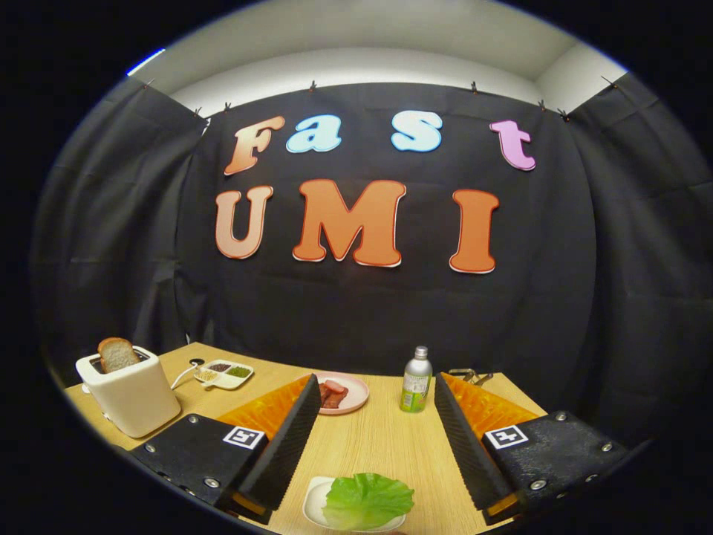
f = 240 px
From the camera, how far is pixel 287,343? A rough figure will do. ~85 centimeters
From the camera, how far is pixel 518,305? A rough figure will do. ~70 centimeters
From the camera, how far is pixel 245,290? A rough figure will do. ~90 centimeters
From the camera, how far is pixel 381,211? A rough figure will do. ~79 centimeters
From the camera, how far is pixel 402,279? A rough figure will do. ~77 centimeters
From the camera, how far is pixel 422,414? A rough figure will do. ~43 centimeters
